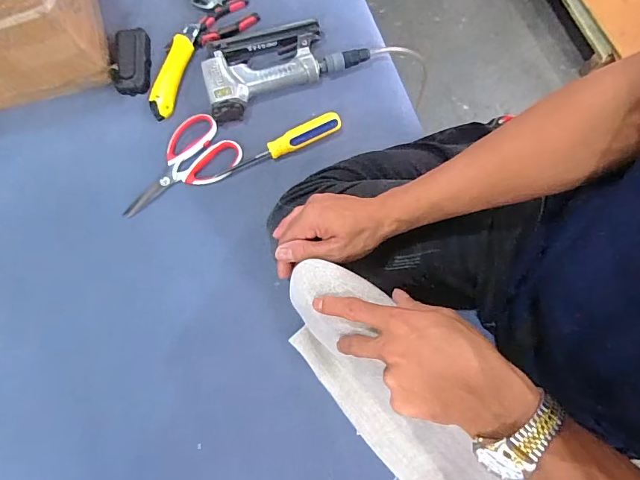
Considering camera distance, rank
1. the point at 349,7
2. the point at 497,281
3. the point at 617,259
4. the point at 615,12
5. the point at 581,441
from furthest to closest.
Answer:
the point at 615,12, the point at 349,7, the point at 497,281, the point at 617,259, the point at 581,441

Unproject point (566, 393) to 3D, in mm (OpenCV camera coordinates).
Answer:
(225, 140, 380)

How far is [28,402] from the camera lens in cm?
57.2

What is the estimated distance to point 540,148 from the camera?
1.148 ft

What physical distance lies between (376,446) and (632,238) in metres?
0.385

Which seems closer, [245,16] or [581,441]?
[581,441]

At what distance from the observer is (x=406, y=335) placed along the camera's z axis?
0.325 m

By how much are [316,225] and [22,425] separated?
50.2 centimetres

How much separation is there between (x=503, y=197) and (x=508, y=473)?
0.227m

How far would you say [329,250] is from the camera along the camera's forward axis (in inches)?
16.12

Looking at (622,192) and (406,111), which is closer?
(622,192)

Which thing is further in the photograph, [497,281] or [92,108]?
[92,108]

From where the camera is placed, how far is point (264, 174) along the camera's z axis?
61.5 cm

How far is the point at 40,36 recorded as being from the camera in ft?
1.766

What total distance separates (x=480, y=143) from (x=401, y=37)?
136.7cm

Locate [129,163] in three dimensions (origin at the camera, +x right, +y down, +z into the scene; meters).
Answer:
(-0.296, -0.119, 0.646)

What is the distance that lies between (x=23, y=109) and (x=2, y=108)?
27mm

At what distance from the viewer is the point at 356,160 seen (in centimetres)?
53.4

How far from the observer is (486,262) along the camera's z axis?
464mm

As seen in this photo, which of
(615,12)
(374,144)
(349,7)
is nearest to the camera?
(374,144)

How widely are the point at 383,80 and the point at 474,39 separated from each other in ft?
3.741

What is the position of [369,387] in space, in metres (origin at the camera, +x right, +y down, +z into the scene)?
(0.064, 0.190, 0.536)

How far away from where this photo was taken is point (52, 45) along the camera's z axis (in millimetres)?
557
